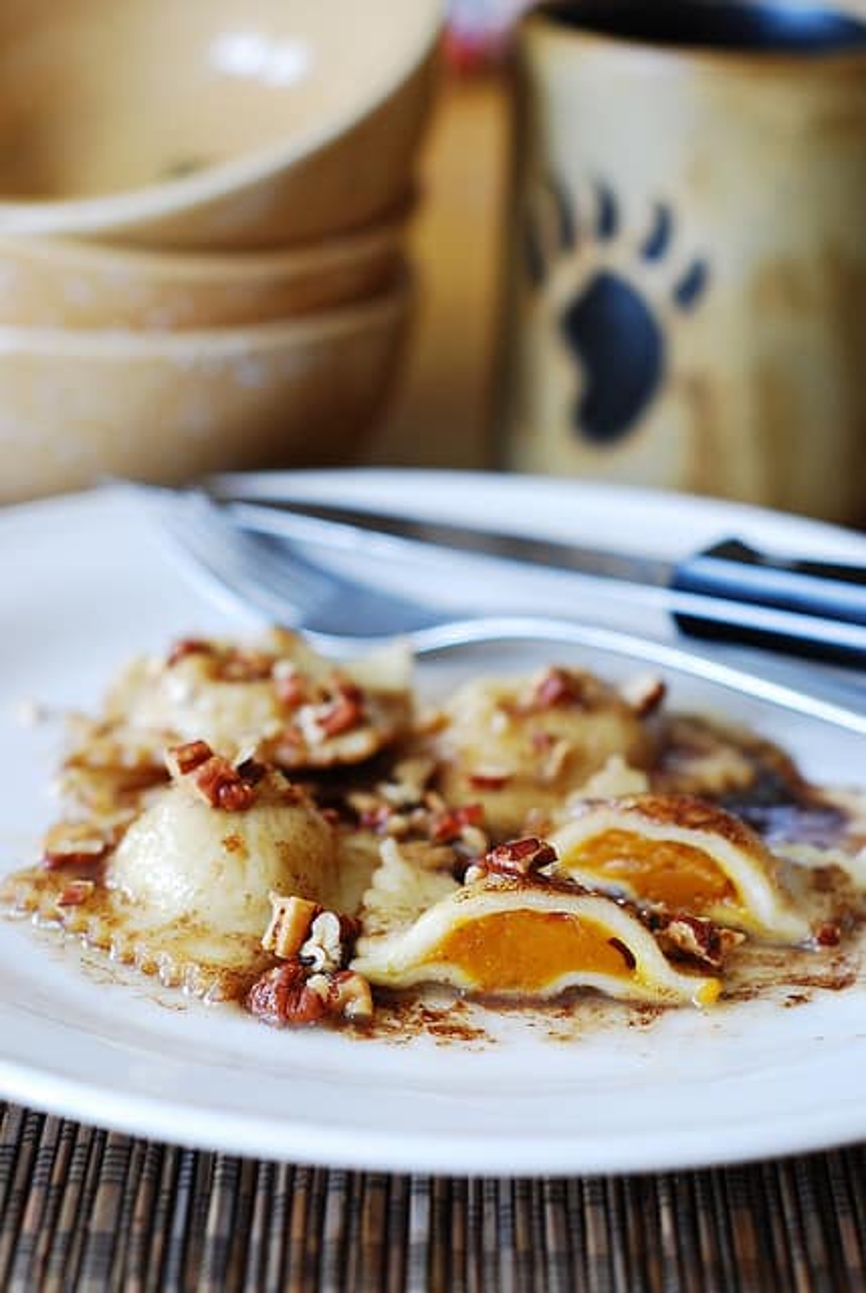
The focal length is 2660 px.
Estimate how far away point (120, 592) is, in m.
0.56
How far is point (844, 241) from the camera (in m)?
0.59
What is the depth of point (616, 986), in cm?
41.6
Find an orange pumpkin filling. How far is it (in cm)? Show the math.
Pixel: (529, 950)
Opposite edges: (428, 954), (626, 950)
Apparent span = sqrt((626 - 428)^2 + (954 - 950)^2) = 198 px
True span ≈ 3.1 cm
Distance from the camera = focal length * true span / apparent span = 2660 * 3.1 / 198 = 41.6 cm
